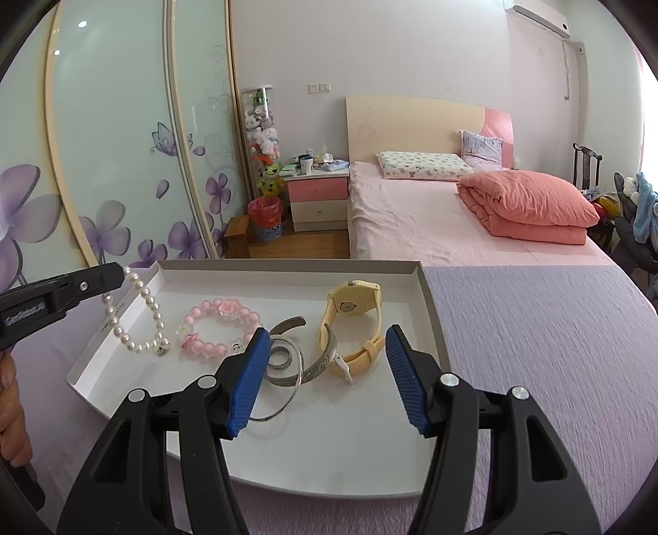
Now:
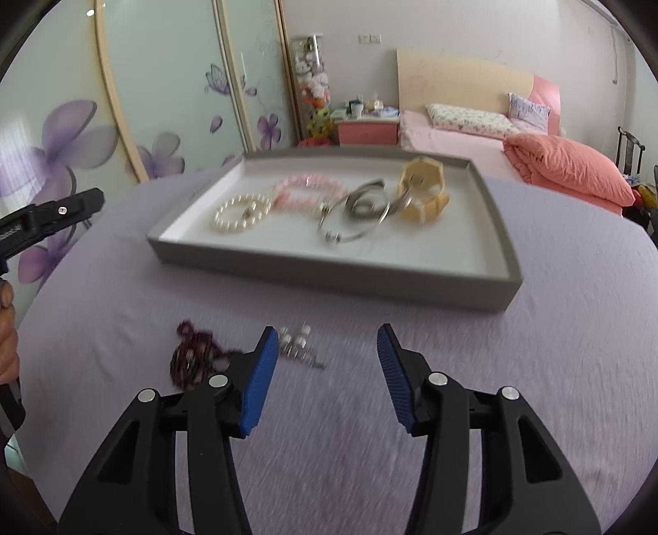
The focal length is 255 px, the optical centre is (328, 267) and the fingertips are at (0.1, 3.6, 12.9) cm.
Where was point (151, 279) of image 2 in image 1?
[80, 422]
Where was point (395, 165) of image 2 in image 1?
[324, 279]
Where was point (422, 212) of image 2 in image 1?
[348, 373]
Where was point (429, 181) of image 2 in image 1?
[363, 306]
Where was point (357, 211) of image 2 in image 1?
[268, 376]
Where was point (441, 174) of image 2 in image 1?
[378, 298]
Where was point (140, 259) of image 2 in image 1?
[69, 394]
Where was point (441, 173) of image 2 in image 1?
[378, 296]
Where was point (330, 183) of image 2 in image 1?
[244, 314]
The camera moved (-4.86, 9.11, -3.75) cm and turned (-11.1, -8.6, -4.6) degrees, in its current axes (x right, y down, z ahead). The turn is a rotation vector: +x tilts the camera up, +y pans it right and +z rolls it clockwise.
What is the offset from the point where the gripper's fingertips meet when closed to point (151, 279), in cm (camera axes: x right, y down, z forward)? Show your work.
Same point in image 1: (80, 422)
Lens distortion: too large to triangulate
Depth ≈ 21.6 cm
Right of the camera ≈ -18.2 cm
Down from the camera ≈ 1.2 cm
From the fingertips = (right, down, depth) - fingertips = (-18.2, 1.2, 21.6) - (0.1, 3.6, 12.9) = (-18.3, -2.4, 8.7) cm
Would closing now pinch that exact spot? no
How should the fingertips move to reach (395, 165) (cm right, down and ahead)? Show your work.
Same point in image 1: (324, 279)
Lens distortion: too large to triangulate
Depth ≈ 29.4 cm
Right of the camera ≈ 8.5 cm
Down from the camera ≈ -12.8 cm
From the fingertips = (right, down, depth) - fingertips = (8.5, -12.8, 29.4) - (0.1, 3.6, 12.9) = (8.4, -16.4, 16.5) cm
Would closing now pinch that exact spot? no
